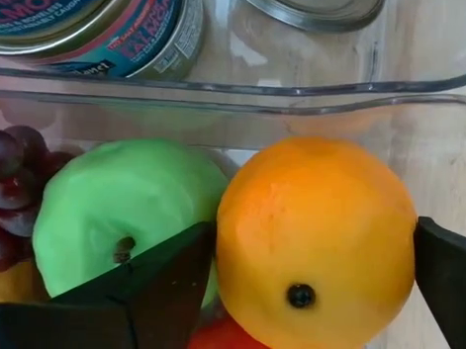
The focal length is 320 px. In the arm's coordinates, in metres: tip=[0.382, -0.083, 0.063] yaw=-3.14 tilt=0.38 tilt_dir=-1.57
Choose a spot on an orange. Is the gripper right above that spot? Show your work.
Orange: at (317, 239)
Going straight down, the gripper lands at: (308, 229)
Error right in the image ~ 0.000 m
Error up in the image ~ 0.001 m
Image right, in the arm's axes = (cos(yaw), sin(yaw)) = (cos(-3.14), sin(-3.14)) = (-1.000, -0.002)
Image up, in the arm's axes = (-sin(yaw), cos(yaw)) = (0.002, -1.000)
Move = error right * image right + error up * image up = 0.000 * (-1.000, -0.002) + 0.001 * (0.002, -1.000) = (0.000, -0.001) m
New position = tip + move = (0.382, -0.083) + (0.000, -0.001) = (0.382, -0.084) m
Length of the move = sqrt(0.000**2 + (-0.001)**2) = 0.001 m
Lined up (within 0.02 m)? 0.001 < 0.02, so yes
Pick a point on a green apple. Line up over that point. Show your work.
Green apple: at (122, 216)
Going straight down, the gripper lands at: (308, 229)
Error right in the image ~ -0.061 m
Error up in the image ~ 0.005 m
Image right, in the arm's axes = (cos(yaw), sin(yaw)) = (cos(-3.14), sin(-3.14)) = (-1.000, -0.002)
Image up, in the arm's axes = (-sin(yaw), cos(yaw)) = (0.002, -1.000)
Move = error right * image right + error up * image up = -0.061 * (-1.000, -0.002) + 0.005 * (0.002, -1.000) = (0.061, -0.005) m
New position = tip + move = (0.382, -0.083) + (0.061, -0.005) = (0.443, -0.088) m
Length of the move = sqrt(0.061**2 + (-0.005)**2) = 0.061 m
Already lined up (within 0.02 m)? 0.061 >= 0.02, so no
